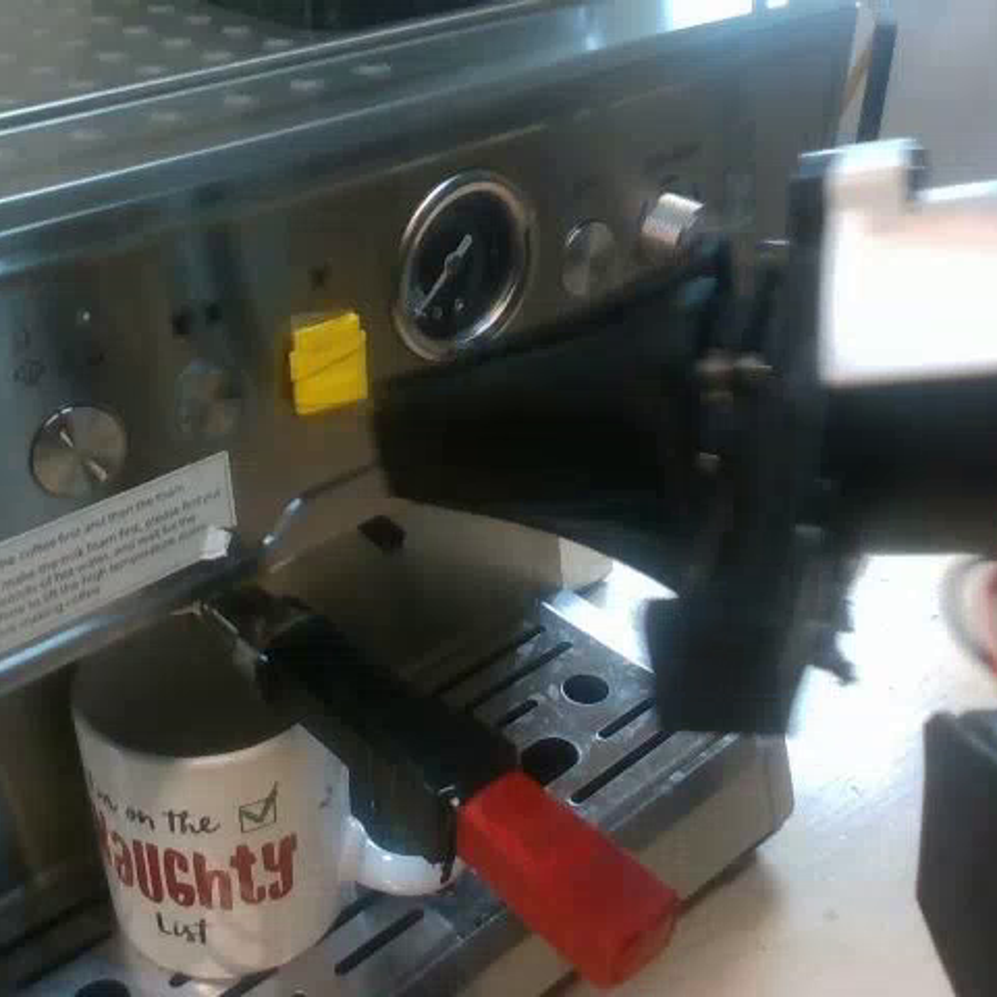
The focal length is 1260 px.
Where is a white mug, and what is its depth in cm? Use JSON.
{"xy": [235, 846], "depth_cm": 36.4}
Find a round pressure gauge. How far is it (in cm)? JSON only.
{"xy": [466, 239], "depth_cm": 29.0}
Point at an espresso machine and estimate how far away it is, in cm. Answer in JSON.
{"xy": [61, 358], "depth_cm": 23.2}
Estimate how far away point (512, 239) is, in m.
0.300
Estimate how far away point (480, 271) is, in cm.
29.7
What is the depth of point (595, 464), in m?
0.239
